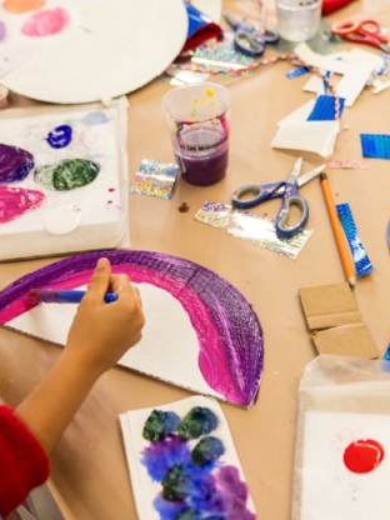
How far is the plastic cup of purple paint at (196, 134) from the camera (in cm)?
89.6
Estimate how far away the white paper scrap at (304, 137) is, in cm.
96.3
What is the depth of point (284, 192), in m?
0.88
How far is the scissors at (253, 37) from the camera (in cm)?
115.1
